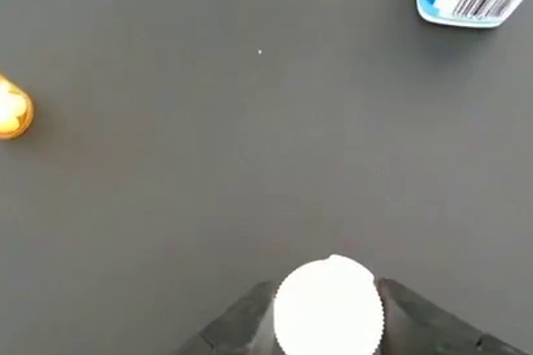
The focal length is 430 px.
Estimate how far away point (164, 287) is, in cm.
16.4
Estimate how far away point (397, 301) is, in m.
0.090
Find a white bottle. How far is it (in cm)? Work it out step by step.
Position in the image: (459, 5)
Endpoints: (418, 6), (516, 6)
Size in pixels = 516 - 418 = 98 px
True size ≈ 3.4 cm
Distance from the camera = focal length * true size / size in pixels = 430 * 3.4 / 98 = 14.9 cm
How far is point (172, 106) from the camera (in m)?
0.172
